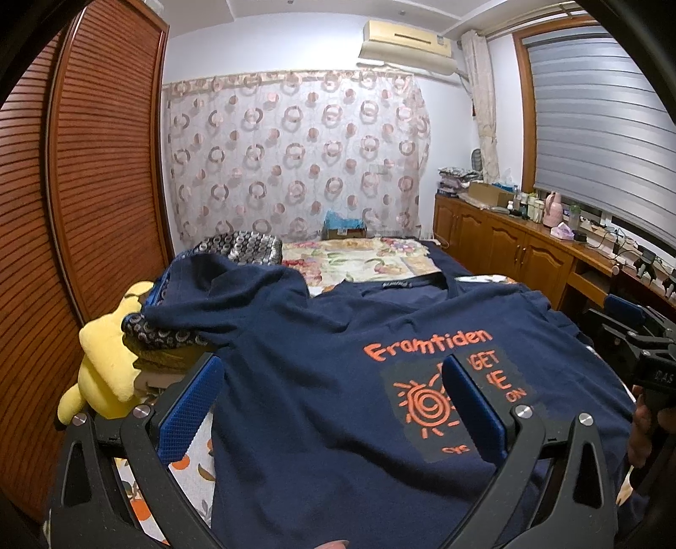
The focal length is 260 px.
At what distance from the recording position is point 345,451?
7.63 inches

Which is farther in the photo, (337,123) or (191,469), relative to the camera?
(337,123)

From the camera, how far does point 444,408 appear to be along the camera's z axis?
230 millimetres

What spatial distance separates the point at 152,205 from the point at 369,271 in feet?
3.571

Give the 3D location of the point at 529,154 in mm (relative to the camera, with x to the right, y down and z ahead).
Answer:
(1498, -982, 1367)

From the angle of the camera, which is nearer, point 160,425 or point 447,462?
point 160,425

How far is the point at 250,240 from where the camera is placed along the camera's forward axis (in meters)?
0.458

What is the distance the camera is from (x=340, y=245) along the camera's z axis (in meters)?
1.462

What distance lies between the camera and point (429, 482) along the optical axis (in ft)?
0.502

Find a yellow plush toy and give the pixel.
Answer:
[106,372]

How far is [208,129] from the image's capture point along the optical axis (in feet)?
5.416

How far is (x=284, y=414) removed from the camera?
220 mm

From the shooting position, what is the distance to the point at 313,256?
1.342 meters

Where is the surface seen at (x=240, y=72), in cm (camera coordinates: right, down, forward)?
(-73.7, -170.0, 148.3)

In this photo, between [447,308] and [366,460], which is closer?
[366,460]

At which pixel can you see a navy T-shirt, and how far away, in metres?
[321,380], 0.258 metres

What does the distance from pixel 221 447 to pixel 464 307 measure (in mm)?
386

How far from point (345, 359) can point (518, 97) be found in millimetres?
2324

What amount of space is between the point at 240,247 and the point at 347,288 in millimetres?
202
